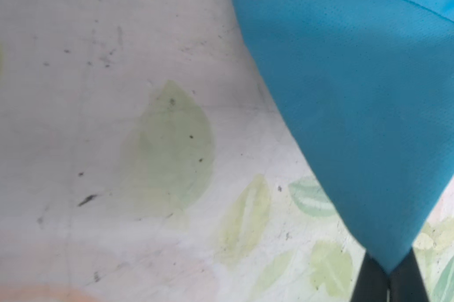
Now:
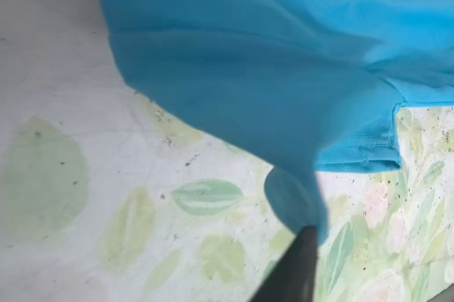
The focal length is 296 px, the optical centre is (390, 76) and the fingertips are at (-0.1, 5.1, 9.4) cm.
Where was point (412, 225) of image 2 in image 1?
out of view
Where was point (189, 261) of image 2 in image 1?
[298, 265]
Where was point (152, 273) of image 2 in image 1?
[263, 272]
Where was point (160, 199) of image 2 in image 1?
[278, 190]
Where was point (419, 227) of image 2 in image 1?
out of view
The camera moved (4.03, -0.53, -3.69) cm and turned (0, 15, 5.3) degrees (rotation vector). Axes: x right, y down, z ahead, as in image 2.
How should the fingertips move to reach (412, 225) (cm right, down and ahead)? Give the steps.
In image 1: out of view, so can't triangulate
Depth ≈ 32.0 cm
Right of the camera ≈ 2.5 cm
Down from the camera ≈ 15.1 cm
From the fingertips = (right, down, depth) - fingertips = (2.5, 15.1, 32.0) - (-0.1, 5.1, 9.4) = (2.6, 10.0, 22.6) cm
Between the fingers? no
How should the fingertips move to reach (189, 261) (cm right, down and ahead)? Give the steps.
In image 1: (298, 265)
Lens distortion: small
Without the rotation = (298, 265) rotated by (0, -15, -5.3) degrees = (225, 300)
Disparity in y = 300 - 261 = 39 px
Pixels from centre = 300 - 76 = 224 px
Depth = (focal length · move down - pixels from centre · move ahead) / disparity = (296 · (-0.53) - 224 · (-3.69)) / 39 = (-156.88 - (-826.56)) / 39 = 669.68 / 39 = 17.2 cm
Right of the camera ≈ -11.7 cm
Down from the camera ≈ 10.1 cm
From the fingertips = (right, down, depth) - fingertips = (-11.7, 10.1, 17.2) - (-0.1, 5.1, 9.4) = (-11.6, 5.0, 7.8) cm
Between the fingers? no
